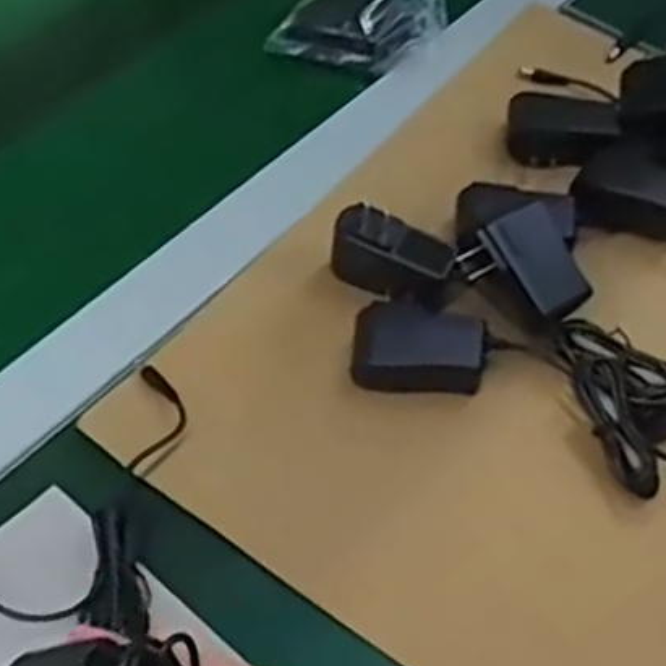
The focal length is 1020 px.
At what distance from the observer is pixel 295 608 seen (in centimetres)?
49.2

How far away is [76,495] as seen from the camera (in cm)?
52.7

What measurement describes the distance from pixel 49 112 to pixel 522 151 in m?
0.348

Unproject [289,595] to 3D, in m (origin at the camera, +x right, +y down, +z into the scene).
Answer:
(-0.021, 0.129, 0.496)

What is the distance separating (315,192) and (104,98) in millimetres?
164

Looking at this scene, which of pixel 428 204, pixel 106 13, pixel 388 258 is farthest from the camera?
pixel 106 13

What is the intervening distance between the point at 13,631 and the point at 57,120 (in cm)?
41.8

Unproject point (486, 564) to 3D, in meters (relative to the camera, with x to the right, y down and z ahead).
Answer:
(0.102, 0.153, 0.659)

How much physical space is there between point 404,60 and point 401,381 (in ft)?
0.946

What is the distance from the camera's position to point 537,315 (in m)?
0.565

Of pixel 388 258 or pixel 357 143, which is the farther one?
pixel 357 143

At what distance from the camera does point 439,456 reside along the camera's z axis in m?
0.642

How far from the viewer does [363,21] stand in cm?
74.9

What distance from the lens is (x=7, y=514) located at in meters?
0.525

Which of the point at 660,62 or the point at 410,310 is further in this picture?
the point at 660,62

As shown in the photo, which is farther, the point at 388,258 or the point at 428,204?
the point at 428,204

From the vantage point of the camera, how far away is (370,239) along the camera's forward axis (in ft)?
1.887

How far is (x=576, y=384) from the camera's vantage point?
549 millimetres

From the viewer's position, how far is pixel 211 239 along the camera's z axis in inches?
30.71

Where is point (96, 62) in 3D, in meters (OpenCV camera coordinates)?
(-0.167, -0.191, 0.742)

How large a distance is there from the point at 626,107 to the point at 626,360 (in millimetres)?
200

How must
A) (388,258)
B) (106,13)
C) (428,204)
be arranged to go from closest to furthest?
(388,258) → (428,204) → (106,13)

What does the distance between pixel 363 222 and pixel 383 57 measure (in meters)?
0.215
